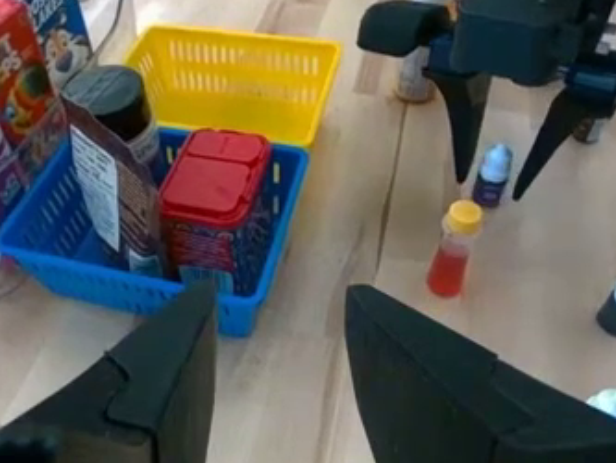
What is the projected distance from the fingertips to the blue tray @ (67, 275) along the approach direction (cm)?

19.9 centimetres

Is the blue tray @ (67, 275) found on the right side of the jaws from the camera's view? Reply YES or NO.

NO

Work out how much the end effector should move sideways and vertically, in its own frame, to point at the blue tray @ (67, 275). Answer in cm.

left: 9.9 centimetres, down: 9.5 centimetres

